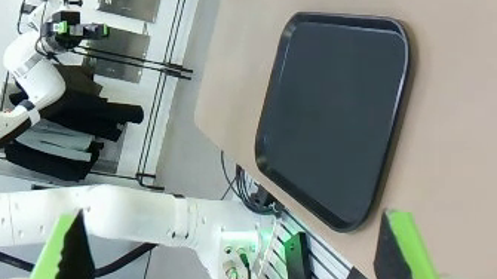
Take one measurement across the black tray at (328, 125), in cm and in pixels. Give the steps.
Physical span ≈ 26.3 cm
Edges: (308, 207), (355, 17)
Span in the image = √((355 − 308)² + (207 − 17)²) = 196 px
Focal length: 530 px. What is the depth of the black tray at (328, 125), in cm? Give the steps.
Distance = focal length × physical span / span in the image = 530 × 26.3 / 196 = 71.1 cm
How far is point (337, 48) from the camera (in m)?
0.723
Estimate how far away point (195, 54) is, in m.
4.526
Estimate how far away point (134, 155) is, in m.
4.752
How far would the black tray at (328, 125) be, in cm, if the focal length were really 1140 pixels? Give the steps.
Distance = focal length × physical span / span in the image = 1140 × 26.3 / 196 = 153.0 cm
